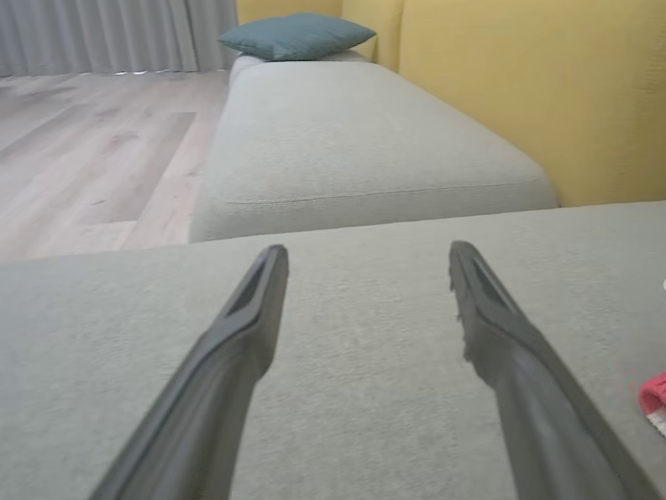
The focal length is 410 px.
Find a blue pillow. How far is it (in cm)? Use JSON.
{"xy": [296, 37], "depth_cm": 152.3}
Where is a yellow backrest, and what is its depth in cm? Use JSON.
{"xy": [618, 48], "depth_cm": 56.0}
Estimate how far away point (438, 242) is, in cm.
37.9
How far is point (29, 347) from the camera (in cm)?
26.0
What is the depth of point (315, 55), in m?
1.56
